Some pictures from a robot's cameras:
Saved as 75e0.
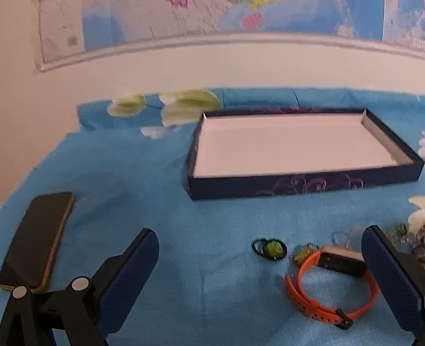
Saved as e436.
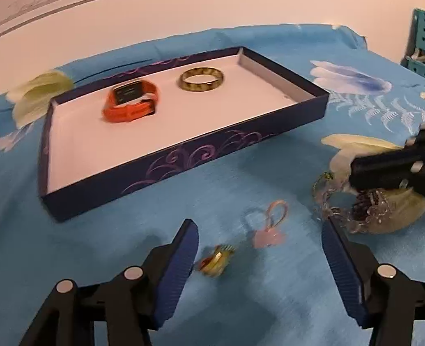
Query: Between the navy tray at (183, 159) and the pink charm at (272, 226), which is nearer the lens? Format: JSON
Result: {"answer": "pink charm"}
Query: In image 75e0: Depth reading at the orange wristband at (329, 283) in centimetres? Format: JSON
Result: {"answer_cm": 17}
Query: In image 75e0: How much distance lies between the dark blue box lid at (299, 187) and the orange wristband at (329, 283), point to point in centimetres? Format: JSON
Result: {"answer_cm": 12}
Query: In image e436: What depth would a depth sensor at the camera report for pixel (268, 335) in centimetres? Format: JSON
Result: {"answer_cm": 12}
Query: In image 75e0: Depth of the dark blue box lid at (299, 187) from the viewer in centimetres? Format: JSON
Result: {"answer_cm": 26}
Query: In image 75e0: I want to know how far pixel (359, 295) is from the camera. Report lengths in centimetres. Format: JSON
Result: {"answer_cm": 16}
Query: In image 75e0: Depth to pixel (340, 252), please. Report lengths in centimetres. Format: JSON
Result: {"answer_cm": 17}
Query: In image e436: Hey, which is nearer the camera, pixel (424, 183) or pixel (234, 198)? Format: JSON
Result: {"answer": "pixel (424, 183)"}
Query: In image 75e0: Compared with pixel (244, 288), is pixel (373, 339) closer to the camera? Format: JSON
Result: {"answer": true}
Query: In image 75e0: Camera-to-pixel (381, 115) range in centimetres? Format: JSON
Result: {"answer_cm": 43}
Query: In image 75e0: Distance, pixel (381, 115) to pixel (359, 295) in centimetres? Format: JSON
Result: {"answer_cm": 42}
